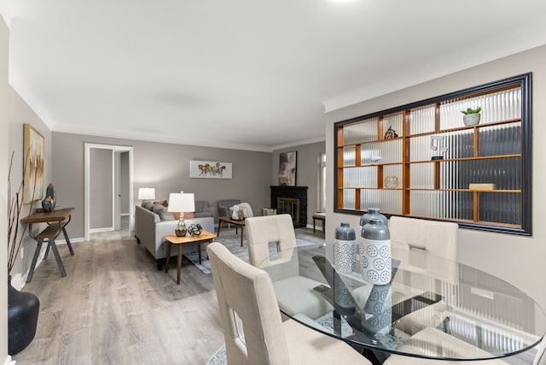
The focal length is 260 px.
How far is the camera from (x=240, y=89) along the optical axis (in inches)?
125

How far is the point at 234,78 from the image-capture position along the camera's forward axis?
2826 mm

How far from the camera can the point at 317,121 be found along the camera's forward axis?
4.88 meters

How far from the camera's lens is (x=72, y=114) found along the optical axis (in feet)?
14.2

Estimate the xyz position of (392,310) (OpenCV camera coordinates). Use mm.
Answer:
(589, 633, 1263)

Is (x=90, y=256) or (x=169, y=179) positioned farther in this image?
(x=169, y=179)

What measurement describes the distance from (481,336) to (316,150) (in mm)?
5733

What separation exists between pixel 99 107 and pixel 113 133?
1.81 metres

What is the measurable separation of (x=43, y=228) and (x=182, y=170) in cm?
299

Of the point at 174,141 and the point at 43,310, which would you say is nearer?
the point at 43,310

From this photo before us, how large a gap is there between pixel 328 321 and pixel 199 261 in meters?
2.98

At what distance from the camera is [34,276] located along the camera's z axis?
10.6ft

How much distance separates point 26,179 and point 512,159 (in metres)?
5.03

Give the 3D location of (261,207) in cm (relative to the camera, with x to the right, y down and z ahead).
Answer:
(-36, 77, 792)

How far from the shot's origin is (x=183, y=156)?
657cm

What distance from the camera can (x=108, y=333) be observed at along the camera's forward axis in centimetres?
204

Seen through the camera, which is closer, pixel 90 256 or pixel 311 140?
pixel 90 256

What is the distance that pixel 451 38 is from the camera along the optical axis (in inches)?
80.7

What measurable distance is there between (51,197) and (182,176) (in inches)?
117

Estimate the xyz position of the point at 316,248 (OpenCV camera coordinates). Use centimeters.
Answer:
(41, 62, 239)

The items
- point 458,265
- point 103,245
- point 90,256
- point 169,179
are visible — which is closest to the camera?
point 458,265

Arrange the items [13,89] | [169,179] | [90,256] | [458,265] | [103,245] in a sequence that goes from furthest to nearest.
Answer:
[169,179] → [103,245] → [90,256] → [13,89] → [458,265]

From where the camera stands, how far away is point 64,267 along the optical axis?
3.61m
